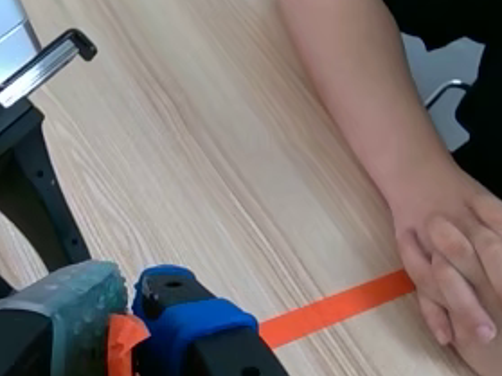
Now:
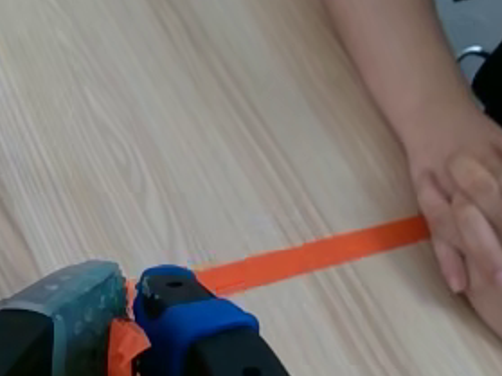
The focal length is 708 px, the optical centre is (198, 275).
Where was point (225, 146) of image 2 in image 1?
[220, 221]
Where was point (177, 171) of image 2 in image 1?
[176, 251]
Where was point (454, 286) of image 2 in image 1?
[441, 339]
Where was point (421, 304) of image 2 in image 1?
[411, 357]
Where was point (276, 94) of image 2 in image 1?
[264, 163]
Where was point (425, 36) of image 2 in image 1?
[400, 98]
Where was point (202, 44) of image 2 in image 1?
[192, 121]
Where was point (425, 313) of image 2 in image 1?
[415, 365]
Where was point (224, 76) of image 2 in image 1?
[214, 151]
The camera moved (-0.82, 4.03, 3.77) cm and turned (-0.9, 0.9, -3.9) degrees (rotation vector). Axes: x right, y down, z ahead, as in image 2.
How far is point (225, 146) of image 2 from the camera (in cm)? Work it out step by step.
Same point in image 1: (220, 221)
Lens distortion: small
Corrected for the turn = (220, 221) rotated by (0.9, -0.9, 3.9) degrees = (213, 211)
Parallax in y = 211 − 146 = 65 px
Pixels from centre = 211 − 275 = -64 px
Depth = (focal length × move down − pixels from centre × move ahead) / parallax = (708 × 4.03 − (-64) × 3.77) / 65 = (2853.24 − (-241.28)) / 65 = 3094.52 / 65 = 47.6 cm
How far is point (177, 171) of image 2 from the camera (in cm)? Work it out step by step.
Same point in image 1: (176, 251)
Lens distortion: small
Corrected for the turn = (176, 251) rotated by (0.9, -0.9, 3.9) degrees = (167, 238)
Parallax in y = 238 − 171 = 67 px
Pixels from centre = 238 − 275 = -37 px
Depth = (focal length × move down − pixels from centre × move ahead) / parallax = (708 × 4.03 − (-37) × 3.77) / 67 = (2853.24 − (-139.49)) / 67 = 2992.73 / 67 = 44.7 cm
